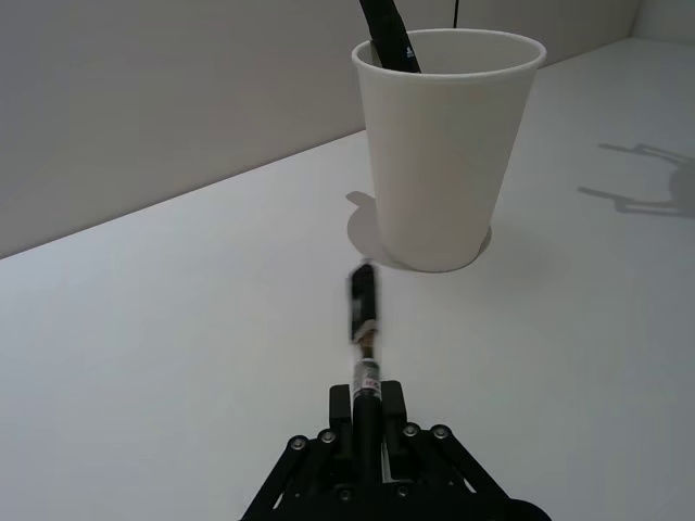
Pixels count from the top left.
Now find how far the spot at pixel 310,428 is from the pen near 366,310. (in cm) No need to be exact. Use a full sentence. The distance of the pen near 366,310 from the spot at pixel 310,428 is about 7 cm.
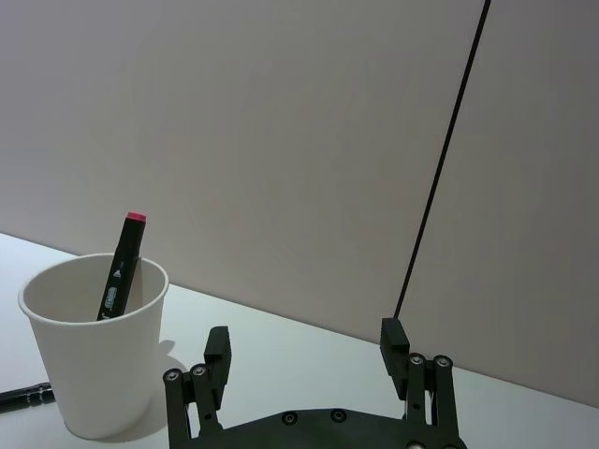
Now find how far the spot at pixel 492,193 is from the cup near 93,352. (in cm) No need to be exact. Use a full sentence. The distance of the cup near 93,352 from the spot at pixel 492,193 is about 33 cm.
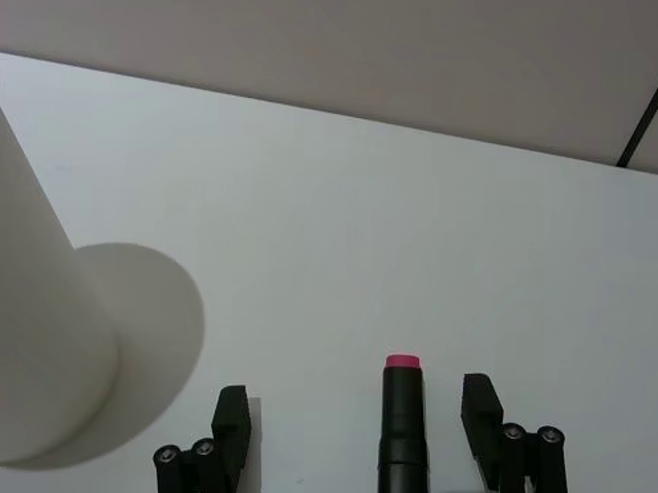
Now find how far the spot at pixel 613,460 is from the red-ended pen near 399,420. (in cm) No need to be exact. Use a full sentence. The distance of the red-ended pen near 399,420 from the spot at pixel 613,460 is about 8 cm.
